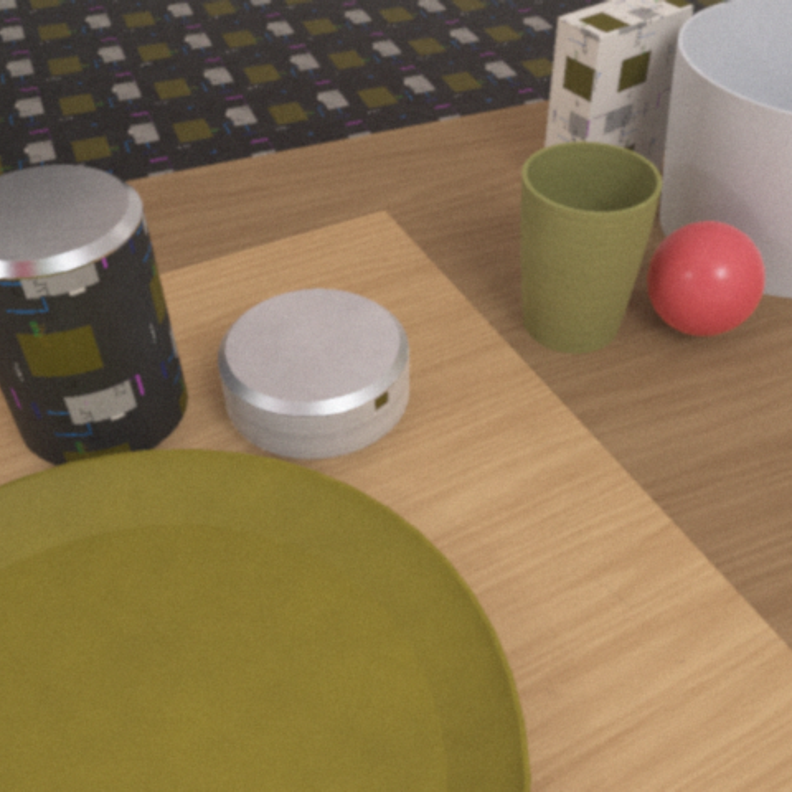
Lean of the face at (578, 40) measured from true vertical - 0 deg
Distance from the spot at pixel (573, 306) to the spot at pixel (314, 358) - 5 in
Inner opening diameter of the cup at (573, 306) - 2 in
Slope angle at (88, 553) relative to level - 0 deg
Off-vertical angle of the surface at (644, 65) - 0 deg
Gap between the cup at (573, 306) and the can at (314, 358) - 3 in
